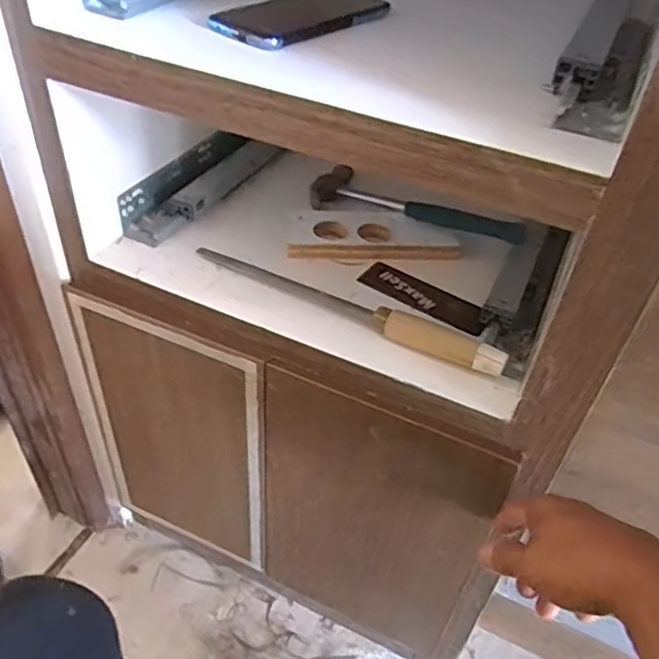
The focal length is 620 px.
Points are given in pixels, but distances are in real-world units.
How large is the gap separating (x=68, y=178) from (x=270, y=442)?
0.309 metres

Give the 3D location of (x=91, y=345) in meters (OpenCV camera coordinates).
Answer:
(-0.256, 0.017, 0.668)

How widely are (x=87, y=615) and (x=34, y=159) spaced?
1.253ft

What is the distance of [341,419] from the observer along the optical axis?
1.838ft

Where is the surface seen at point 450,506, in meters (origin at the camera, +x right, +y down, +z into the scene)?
(0.109, 0.160, 0.558)

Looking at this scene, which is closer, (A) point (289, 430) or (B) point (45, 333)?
(A) point (289, 430)

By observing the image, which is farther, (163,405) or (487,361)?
(163,405)

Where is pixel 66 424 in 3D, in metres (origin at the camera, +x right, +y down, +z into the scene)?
(-0.328, 0.119, 0.772)

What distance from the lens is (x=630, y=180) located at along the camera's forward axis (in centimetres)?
34.7

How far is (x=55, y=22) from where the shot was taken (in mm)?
474

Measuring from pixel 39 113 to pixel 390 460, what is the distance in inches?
16.76

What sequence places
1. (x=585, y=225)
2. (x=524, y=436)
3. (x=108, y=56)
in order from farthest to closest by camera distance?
1. (x=524, y=436)
2. (x=108, y=56)
3. (x=585, y=225)

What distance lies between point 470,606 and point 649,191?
494 millimetres

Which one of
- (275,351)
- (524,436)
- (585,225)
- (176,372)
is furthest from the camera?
(176,372)

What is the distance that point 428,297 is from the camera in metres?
0.602

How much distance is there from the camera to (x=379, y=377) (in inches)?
21.02

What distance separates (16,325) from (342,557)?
1.469 feet

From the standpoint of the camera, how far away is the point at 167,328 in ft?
1.957

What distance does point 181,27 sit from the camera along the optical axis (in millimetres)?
653

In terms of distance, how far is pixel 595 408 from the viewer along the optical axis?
545 mm

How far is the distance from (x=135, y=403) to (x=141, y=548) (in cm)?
32.0

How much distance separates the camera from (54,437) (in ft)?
2.565
